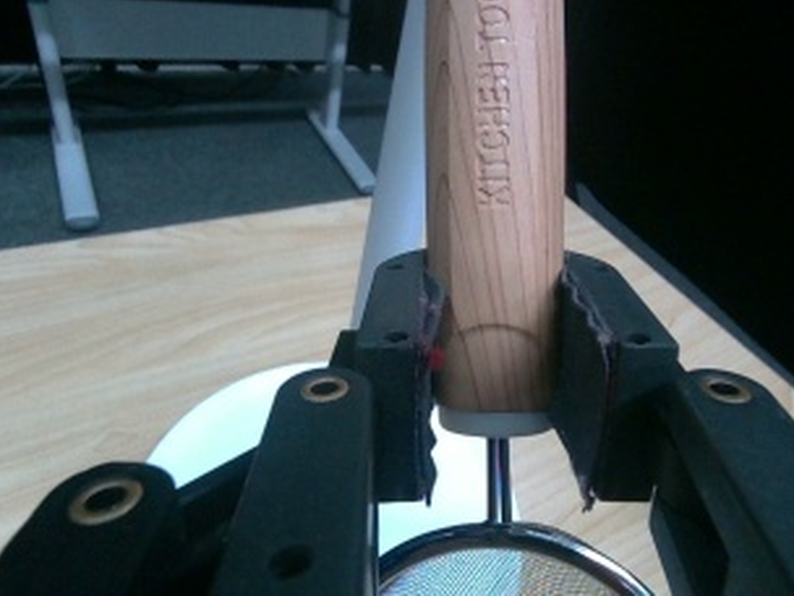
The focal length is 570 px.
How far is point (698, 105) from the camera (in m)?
1.226
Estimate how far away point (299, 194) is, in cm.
153.8
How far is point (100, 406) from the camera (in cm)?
33.2
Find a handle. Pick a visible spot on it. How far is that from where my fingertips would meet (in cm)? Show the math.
Where the fingertips would meet: pixel (489, 292), depth: about 11.2 cm
Handle: pixel (494, 165), depth: about 9.5 cm
Forward = object depth - fingertip depth = 9.5 - 11.2 = -1.7 cm
Right of the fingertips: about 0.0 cm
Down from the fingertips: about -2.1 cm
Distance = sqrt(forward^2 + right^2 + down^2) = sqrt((-1.7)^2 + 0.0^2 + (-2.1)^2) = 2.7 cm
